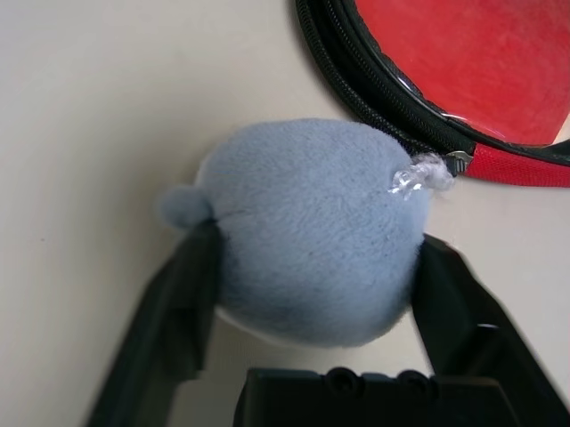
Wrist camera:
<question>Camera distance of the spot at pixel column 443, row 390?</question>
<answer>6.0 cm.</answer>
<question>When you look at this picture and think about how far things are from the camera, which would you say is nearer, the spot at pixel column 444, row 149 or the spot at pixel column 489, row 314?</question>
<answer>The spot at pixel column 489, row 314.</answer>
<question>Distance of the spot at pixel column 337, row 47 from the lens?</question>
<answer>16.1 cm.</answer>
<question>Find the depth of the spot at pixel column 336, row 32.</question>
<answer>15.9 cm.</answer>
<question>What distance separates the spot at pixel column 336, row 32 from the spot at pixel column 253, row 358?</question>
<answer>14.9 cm.</answer>
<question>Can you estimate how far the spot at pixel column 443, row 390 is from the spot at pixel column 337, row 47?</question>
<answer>14.8 cm.</answer>
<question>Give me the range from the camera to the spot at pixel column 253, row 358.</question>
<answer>14.7 cm.</answer>
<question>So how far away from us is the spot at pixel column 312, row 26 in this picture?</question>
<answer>16.6 cm.</answer>
